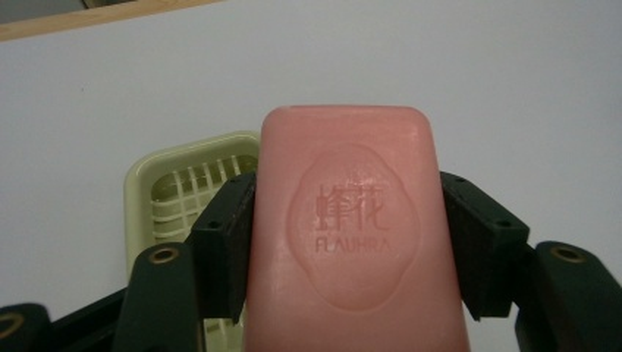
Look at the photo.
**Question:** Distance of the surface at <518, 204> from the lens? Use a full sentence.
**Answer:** The range from the camera to the surface at <518, 204> is 20.4 centimetres.

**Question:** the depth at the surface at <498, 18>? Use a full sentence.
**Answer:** The surface at <498, 18> sits 32.4 centimetres from the camera.

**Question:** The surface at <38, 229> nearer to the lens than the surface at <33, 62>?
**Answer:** Yes

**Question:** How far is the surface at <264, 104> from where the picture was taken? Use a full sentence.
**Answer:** Relative to the camera, the surface at <264, 104> sits at a depth of 24.6 centimetres.

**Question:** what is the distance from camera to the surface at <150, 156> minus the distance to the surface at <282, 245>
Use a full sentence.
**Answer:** Depth-wise, the surface at <150, 156> exceeds the surface at <282, 245> by 10.9 centimetres.

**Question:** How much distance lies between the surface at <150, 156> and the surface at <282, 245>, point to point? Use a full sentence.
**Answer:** From the surface at <150, 156> to the surface at <282, 245> it is 14.0 centimetres.

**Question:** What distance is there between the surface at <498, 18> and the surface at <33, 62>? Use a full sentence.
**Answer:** The vector from the surface at <498, 18> to the surface at <33, 62> has a length of 43.7 centimetres.

